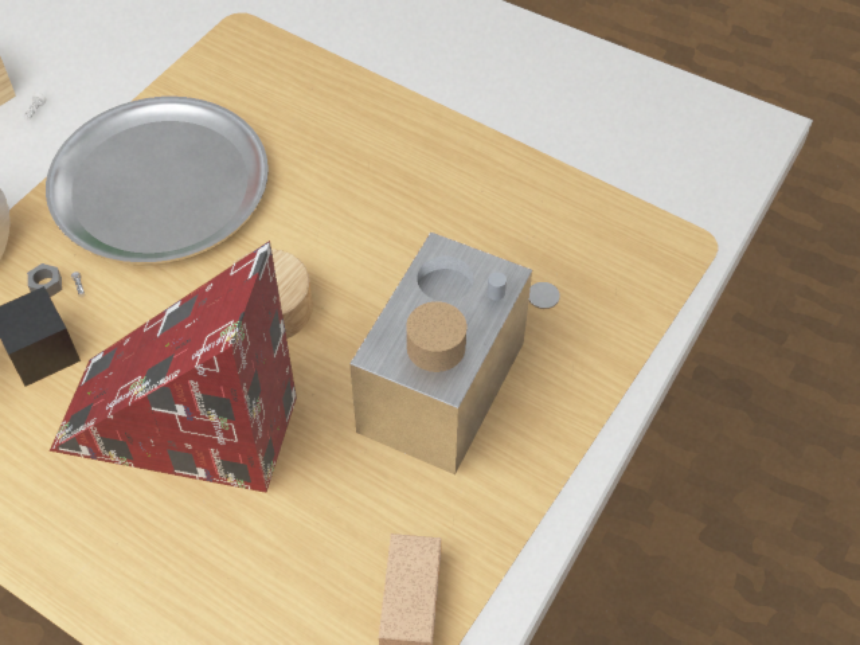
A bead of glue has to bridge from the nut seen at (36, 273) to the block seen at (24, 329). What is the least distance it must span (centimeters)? 1.9
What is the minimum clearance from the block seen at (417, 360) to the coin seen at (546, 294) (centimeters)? 2.9
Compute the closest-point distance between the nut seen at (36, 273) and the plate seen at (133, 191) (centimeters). 2.0
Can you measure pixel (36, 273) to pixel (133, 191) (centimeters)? 9.0
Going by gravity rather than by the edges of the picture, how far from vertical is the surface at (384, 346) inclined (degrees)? 90
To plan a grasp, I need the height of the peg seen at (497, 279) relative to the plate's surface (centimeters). 1.3
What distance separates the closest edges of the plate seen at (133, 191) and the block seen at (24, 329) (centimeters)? 4.7
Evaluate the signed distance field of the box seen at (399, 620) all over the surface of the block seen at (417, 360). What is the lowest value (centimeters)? 5.0
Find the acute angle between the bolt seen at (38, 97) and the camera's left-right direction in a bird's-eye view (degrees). 74
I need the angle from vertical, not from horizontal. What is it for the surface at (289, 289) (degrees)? 90
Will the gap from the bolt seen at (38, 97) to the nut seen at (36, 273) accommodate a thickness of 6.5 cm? Yes.
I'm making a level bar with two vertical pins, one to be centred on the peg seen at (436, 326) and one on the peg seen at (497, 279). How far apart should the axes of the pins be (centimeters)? 5.0
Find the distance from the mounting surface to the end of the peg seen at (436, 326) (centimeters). 2.0
